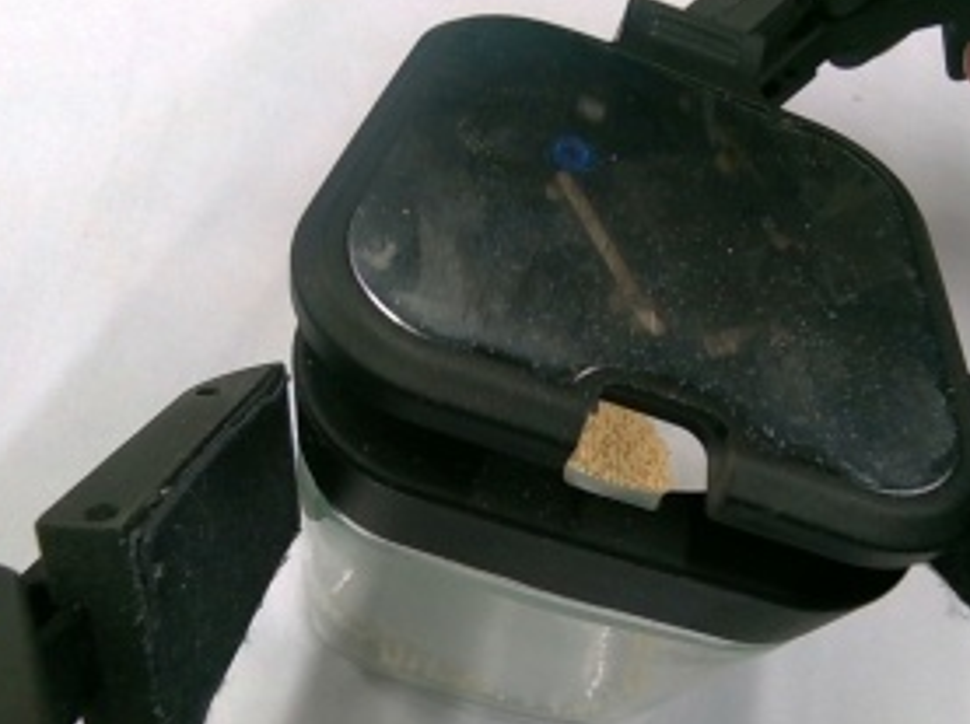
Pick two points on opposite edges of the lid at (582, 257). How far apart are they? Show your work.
Physical span ≈ 6.9 cm
Endpoints: (335, 175), (963, 384)
Span in the image = sqrt((963 - 335)^2 + (384 - 175)^2) = 662 px
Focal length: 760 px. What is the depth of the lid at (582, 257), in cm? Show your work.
Depth = focal length * physical span / span in the image = 760 * 6.9 / 662 = 7.9 cm
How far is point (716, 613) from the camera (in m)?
0.08
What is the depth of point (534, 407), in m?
0.07
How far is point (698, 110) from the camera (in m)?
0.10
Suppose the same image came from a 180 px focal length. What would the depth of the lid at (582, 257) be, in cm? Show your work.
Depth = focal length * physical span / span in the image = 180 * 6.9 / 662 = 1.9 cm
